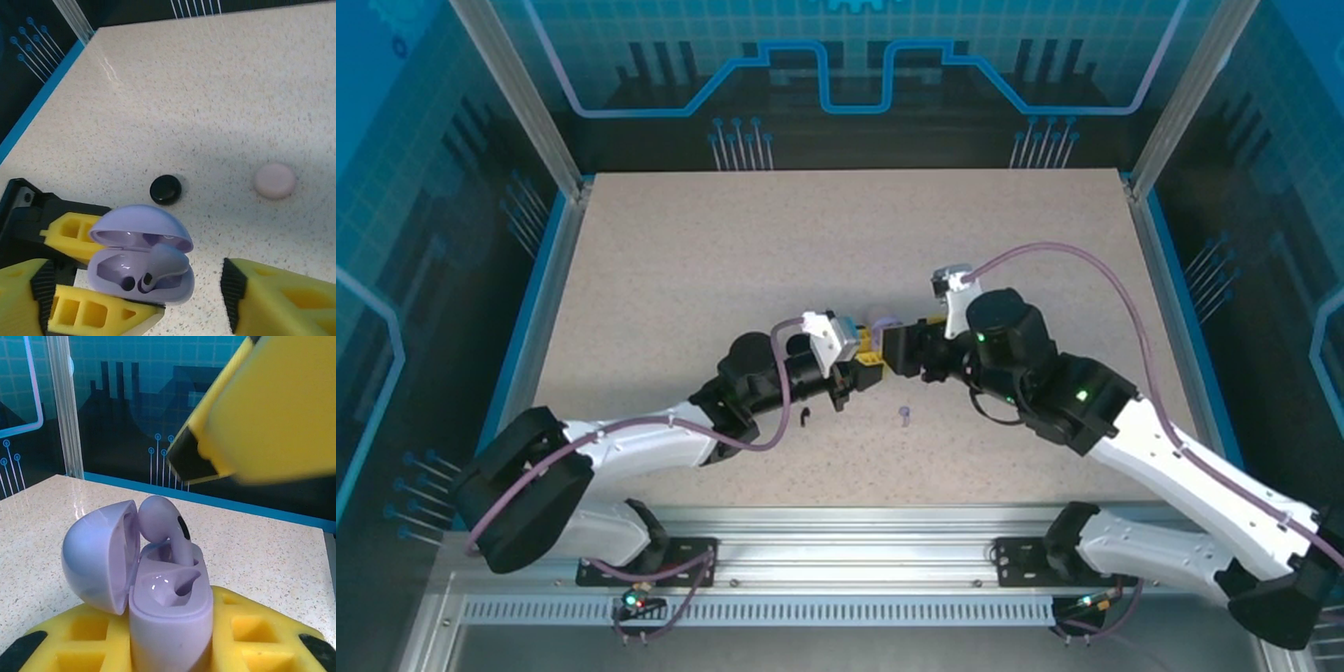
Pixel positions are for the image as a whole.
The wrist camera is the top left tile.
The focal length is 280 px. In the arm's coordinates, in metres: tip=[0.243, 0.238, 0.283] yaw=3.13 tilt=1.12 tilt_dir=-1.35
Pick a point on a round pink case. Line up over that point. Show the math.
Round pink case: pixel (273, 180)
Spot straight below the gripper: (168, 290)
Error right in the picture ≈ 0.077 m
Error up in the picture ≈ 0.164 m
Picture right, in the arm's axes = (cos(yaw), sin(yaw)) = (cos(3.13), sin(3.13)) = (-1.000, 0.012)
Picture up, in the arm's axes = (-sin(yaw), cos(yaw)) = (-0.012, -1.000)
Move = error right * picture right + error up * picture up = 0.077 * (-1.000, 0.012) + 0.164 * (-0.012, -1.000) = (-0.079, -0.163) m
Target = tip + move = (0.243, 0.238) + (-0.079, -0.163) = (0.164, 0.075) m
Distance to move = sqrt((-0.079)^2 + (-0.163)^2) = 0.181 m
Lined up before the move (within 0.02 m)? 0.181 >= 0.02, so no
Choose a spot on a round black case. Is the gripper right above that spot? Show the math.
Round black case: pixel (165, 190)
Spot straight below the gripper: (168, 290)
Error right in the picture ≈ -0.067 m
Error up in the picture ≈ 0.186 m
Picture right, in the arm's axes = (cos(yaw), sin(yaw)) = (cos(3.13), sin(3.13)) = (-1.000, 0.012)
Picture up, in the arm's axes = (-sin(yaw), cos(yaw)) = (-0.012, -1.000)
Move = error right * picture right + error up * picture up = -0.067 * (-1.000, 0.012) + 0.186 * (-0.012, -1.000) = (0.065, -0.187) m
Target = tip + move = (0.243, 0.238) + (0.065, -0.187) = (0.308, 0.051) m
Distance to move = sqrt(0.065^2 + (-0.187)^2) = 0.198 m
Lined up (within 0.02 m)? 0.198 >= 0.02, so no
